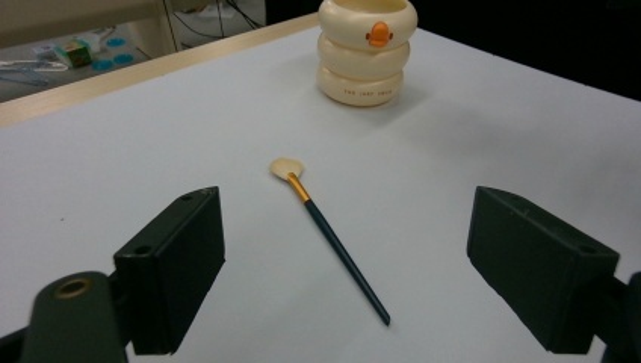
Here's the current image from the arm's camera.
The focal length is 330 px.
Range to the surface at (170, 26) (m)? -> 1.531 m
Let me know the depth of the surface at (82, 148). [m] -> 0.302 m
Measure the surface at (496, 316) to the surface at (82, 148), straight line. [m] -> 0.366 m
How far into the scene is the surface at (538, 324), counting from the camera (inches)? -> 3.0 in
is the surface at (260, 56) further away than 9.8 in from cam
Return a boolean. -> true
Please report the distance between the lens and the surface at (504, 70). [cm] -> 46.4 cm
